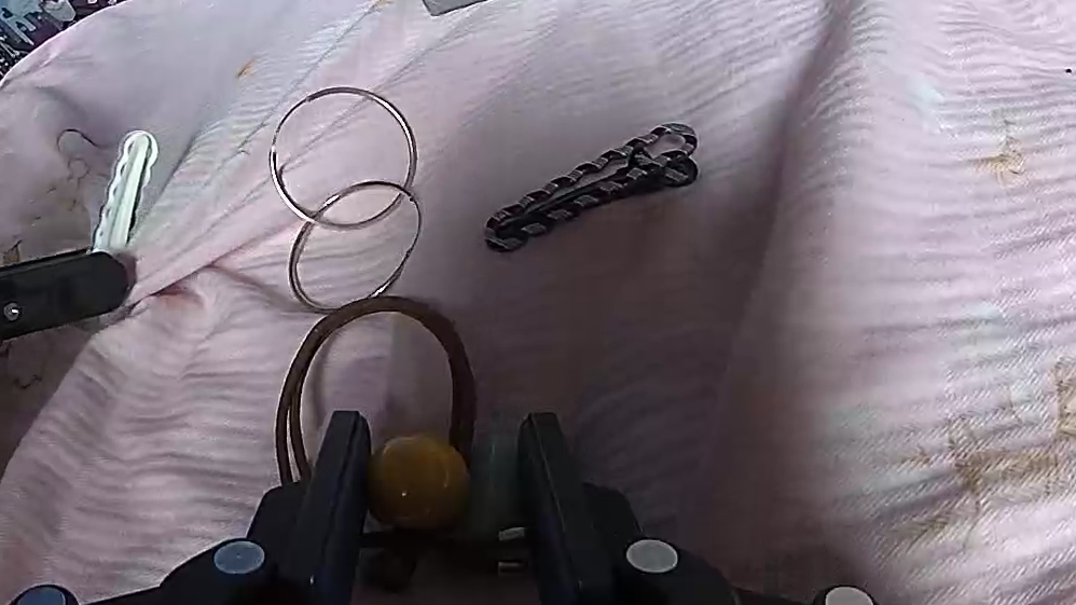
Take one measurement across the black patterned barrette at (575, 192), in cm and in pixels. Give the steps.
Actual span ≈ 5.6 cm
Edge pixels: (485, 226), (696, 147)
Apparent span = √((696 - 485)² + (226 - 147)²) = 225 px
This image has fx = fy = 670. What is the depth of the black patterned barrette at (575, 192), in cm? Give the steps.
Depth = focal length × actual span / apparent span = 670 × 5.6 / 225 = 16.7 cm
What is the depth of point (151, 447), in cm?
16.5
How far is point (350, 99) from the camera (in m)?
0.248
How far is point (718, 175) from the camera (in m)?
0.145
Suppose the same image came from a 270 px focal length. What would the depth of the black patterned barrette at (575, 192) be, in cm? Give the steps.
Depth = focal length × actual span / apparent span = 270 × 5.6 / 225 = 6.7 cm
